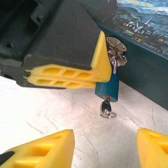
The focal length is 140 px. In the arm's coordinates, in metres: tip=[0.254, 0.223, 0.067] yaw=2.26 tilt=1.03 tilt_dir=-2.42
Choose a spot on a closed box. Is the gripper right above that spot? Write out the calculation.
Closed box: at (160, 82)
Where the gripper would land: (108, 148)
Error right in the image ~ 0.053 m
Error up in the image ~ 0.051 m
Image right, in the arm's axes = (cos(yaw), sin(yaw)) = (cos(2.26), sin(2.26)) = (-0.636, 0.772)
Image up, in the arm's axes = (-sin(yaw), cos(yaw)) = (-0.772, -0.636)
Move = error right * image right + error up * image up = 0.053 * (-0.636, 0.772) + 0.051 * (-0.772, -0.636) = (-0.073, 0.008) m
Goal = tip + move = (0.254, 0.223) + (-0.073, 0.008) = (0.181, 0.231) m
Distance to move = sqrt((-0.073)**2 + 0.008**2) = 0.073 m
Lined up (within 0.02 m)? 0.073 >= 0.02, so no
